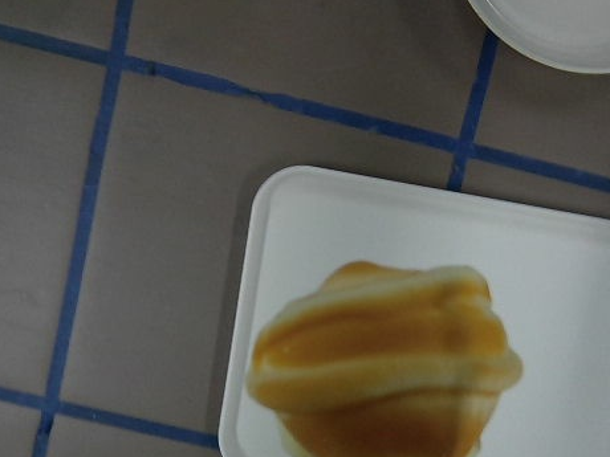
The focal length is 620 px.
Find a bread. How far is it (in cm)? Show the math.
Position in the image: (382, 370)
Edges: (291, 451), (492, 312)
Apparent size = sqrt((492 - 291)^2 + (451 - 312)^2) = 244 px
Real size ≈ 5.2 cm
Distance = focal length * real size / apparent size = 620 * 5.2 / 244 = 13.2 cm
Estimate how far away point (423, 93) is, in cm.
40.9
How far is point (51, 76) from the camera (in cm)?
40.1
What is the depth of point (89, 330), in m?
0.42
